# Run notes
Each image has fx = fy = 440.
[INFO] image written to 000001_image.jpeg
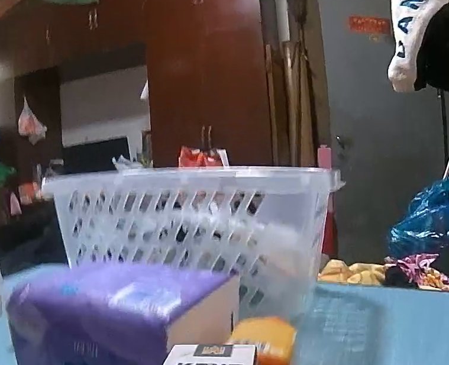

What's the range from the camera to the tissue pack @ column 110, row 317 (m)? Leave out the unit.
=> 0.20
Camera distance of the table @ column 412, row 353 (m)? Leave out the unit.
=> 0.28
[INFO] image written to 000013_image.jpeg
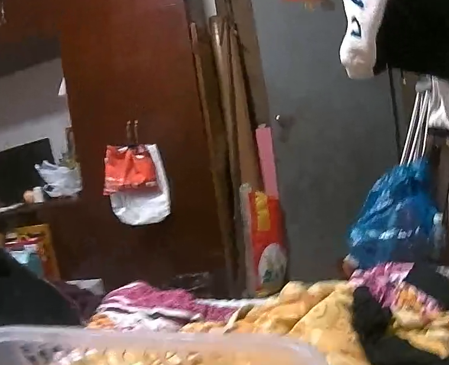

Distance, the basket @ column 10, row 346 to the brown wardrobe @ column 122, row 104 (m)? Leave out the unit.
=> 2.15
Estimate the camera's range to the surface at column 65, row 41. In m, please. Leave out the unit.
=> 2.35
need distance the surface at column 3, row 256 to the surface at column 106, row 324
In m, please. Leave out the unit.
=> 0.47
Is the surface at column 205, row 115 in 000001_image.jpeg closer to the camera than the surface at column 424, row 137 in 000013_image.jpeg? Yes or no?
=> No.
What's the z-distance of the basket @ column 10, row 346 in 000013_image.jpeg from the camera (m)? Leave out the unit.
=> 0.31
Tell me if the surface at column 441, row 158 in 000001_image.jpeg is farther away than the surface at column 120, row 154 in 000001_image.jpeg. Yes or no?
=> No.
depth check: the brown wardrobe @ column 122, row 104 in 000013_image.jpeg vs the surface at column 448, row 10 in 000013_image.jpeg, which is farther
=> brown wardrobe @ column 122, row 104 in 000013_image.jpeg
